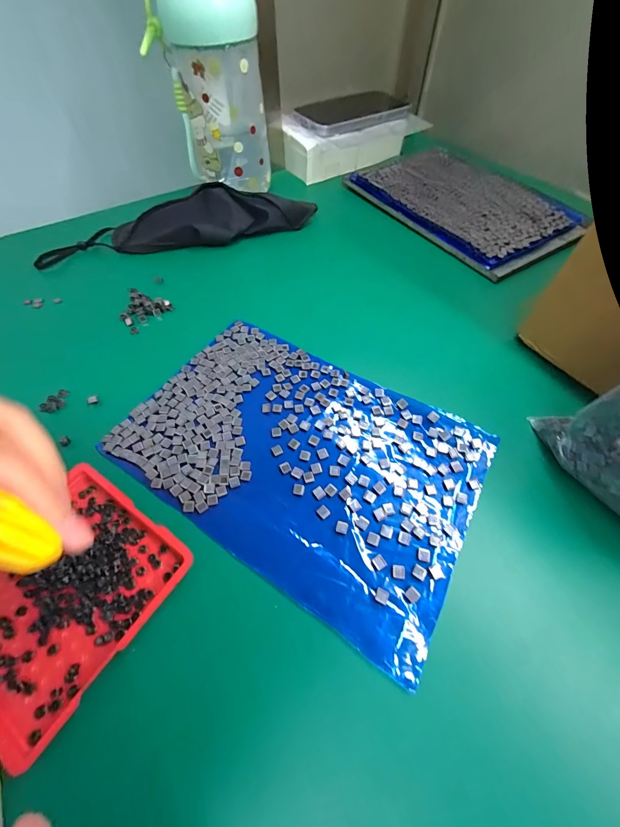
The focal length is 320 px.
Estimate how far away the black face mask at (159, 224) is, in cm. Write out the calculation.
Edge pixels: (40, 254), (311, 218)
Physical size ≈ 28.4 cm
Size in pixels = sqrt((311 - 40)^2 + (254 - 218)^2) = 273 px
Distance from the camera = focal length * physical size / size in pixels = 320 * 28.4 / 273 = 33.3 cm
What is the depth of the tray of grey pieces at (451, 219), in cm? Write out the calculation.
Edge pixels: (343, 181), (586, 230)
Physical size ≈ 29.0 cm
Size in pixels = sqrt((586 - 343)^2 + (230 - 181)^2) = 248 px
Distance from the camera = focal length * physical size / size in pixels = 320 * 29.0 / 248 = 37.4 cm
